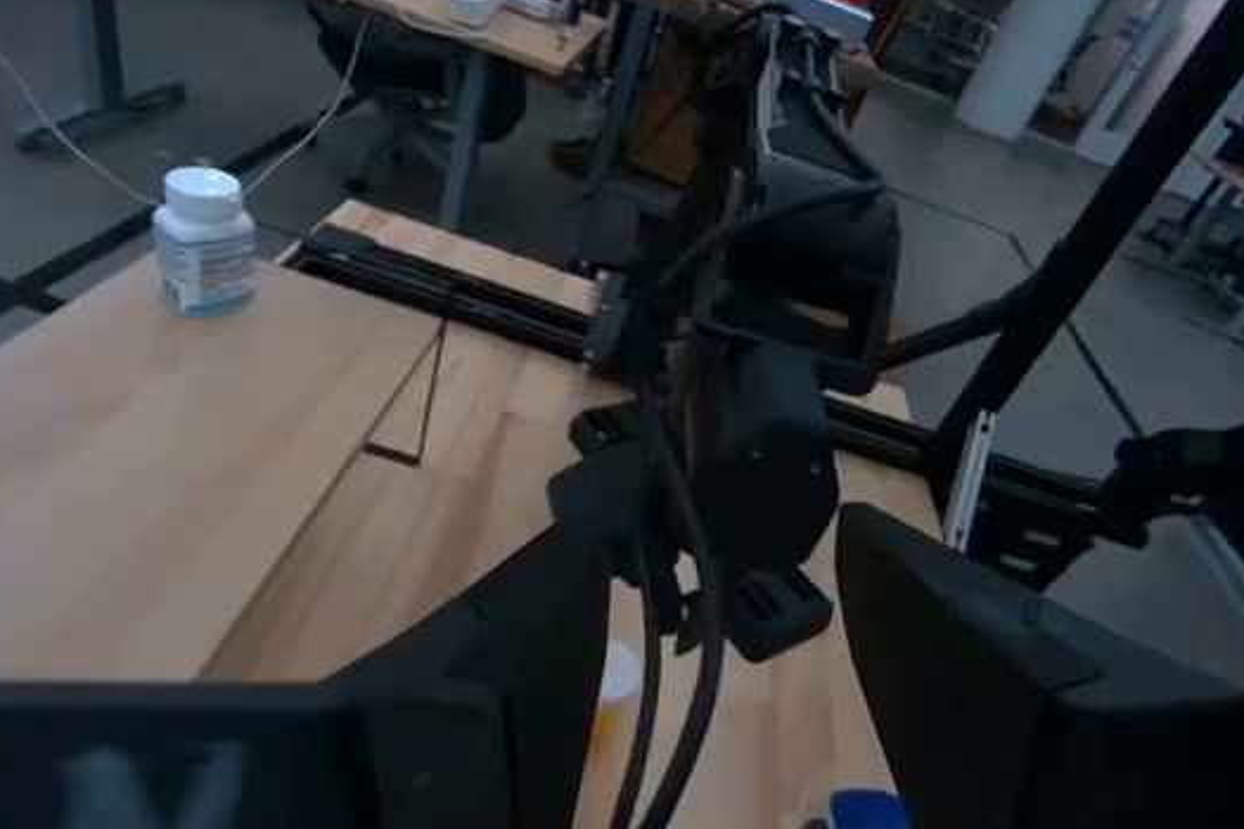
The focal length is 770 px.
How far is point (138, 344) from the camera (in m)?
0.449
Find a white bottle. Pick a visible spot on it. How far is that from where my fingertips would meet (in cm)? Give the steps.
Where the fingertips would meet: pixel (735, 543), depth ≈ 11.0 cm
White bottle: pixel (202, 223), depth ≈ 45.6 cm
Forward = object depth - fingertip depth = 45.6 - 11.0 = 34.6 cm
Right of the fingertips ≈ -28.6 cm
Down from the fingertips ≈ -13.0 cm
Straight-line distance = √(forward² + right² + down²) = √(34.6² + (-28.6)² + (-13.0)²) = 46.7 cm
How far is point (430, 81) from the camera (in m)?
2.625
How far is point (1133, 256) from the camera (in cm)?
565.3
